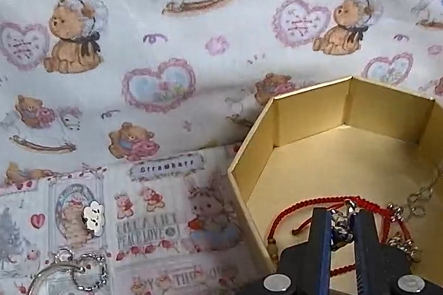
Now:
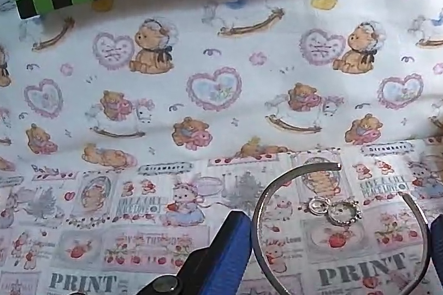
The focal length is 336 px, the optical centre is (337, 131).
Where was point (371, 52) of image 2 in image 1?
[91, 38]
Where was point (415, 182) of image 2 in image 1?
[192, 223]
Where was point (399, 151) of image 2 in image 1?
[181, 170]
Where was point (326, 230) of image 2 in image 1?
out of view
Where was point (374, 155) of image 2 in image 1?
[144, 179]
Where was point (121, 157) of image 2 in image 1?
out of view
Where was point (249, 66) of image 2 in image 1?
out of view
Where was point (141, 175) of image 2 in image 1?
out of view
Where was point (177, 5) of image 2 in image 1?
out of view
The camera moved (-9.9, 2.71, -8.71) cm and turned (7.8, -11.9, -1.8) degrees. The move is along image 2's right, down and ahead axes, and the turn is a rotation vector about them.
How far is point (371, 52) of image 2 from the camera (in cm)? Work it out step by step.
Match in image 1: (91, 38)
Lens distortion: too large to triangulate
Depth by eye ≈ 21.8 cm
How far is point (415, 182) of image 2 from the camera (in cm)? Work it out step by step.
Match in image 1: (192, 223)
Lens distortion: too large to triangulate
Depth by eye ≈ 24.2 cm
